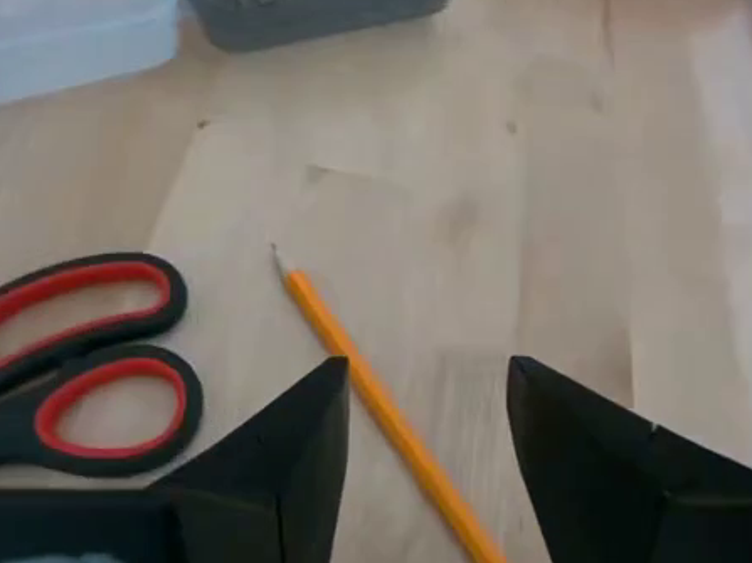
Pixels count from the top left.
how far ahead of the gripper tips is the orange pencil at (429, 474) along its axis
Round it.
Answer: 0.05 m.
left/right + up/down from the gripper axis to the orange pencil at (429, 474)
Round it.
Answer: 0.01 m right and 0.06 m down.
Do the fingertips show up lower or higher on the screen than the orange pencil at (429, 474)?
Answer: Higher.
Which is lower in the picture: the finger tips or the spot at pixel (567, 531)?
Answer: The spot at pixel (567, 531).
